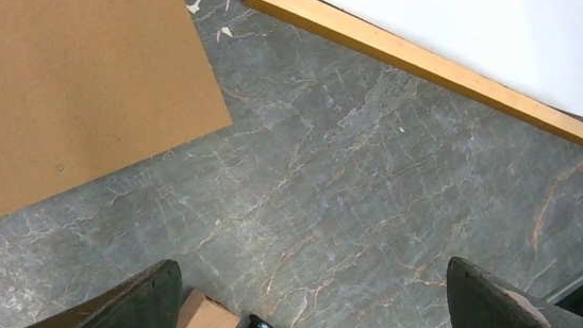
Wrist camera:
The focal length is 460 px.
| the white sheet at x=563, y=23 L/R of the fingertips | Right. |
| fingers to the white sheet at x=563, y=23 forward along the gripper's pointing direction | 35.1 centimeters. |
